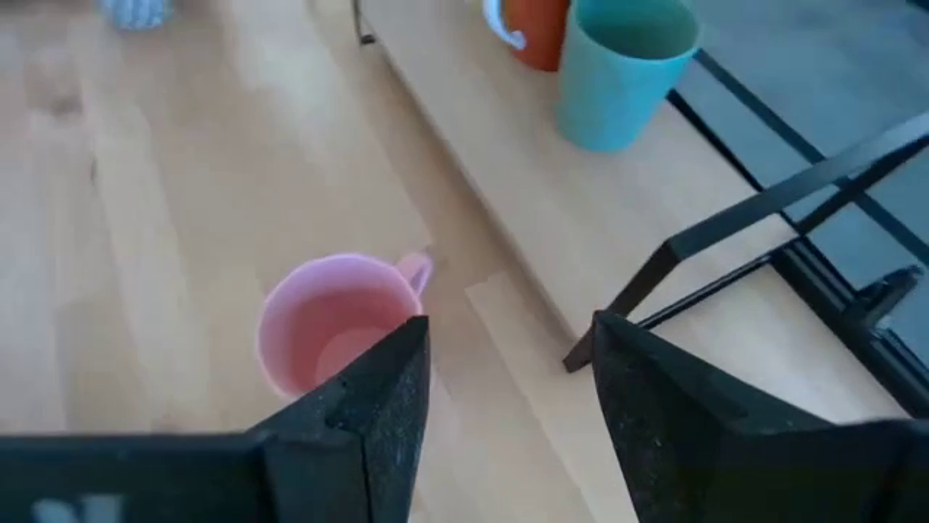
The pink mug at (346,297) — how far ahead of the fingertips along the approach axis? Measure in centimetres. 17.9 centimetres
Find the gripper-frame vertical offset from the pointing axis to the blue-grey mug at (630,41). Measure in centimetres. 8.8 centimetres up
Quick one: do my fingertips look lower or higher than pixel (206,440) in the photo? higher
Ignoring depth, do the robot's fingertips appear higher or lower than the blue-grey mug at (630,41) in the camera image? lower
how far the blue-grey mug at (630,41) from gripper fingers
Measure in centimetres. 34.1 centimetres
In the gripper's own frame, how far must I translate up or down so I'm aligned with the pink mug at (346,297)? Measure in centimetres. 7.0 centimetres down
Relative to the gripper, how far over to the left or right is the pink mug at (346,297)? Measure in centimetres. 8.8 centimetres left
